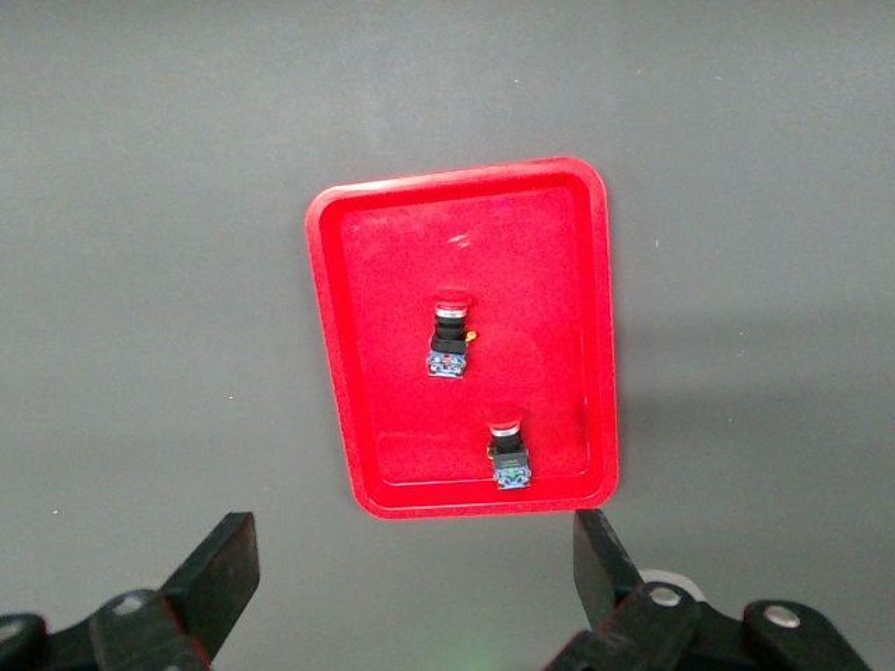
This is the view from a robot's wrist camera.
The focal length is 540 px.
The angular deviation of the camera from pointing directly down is 15°.
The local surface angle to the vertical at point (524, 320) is 89°.
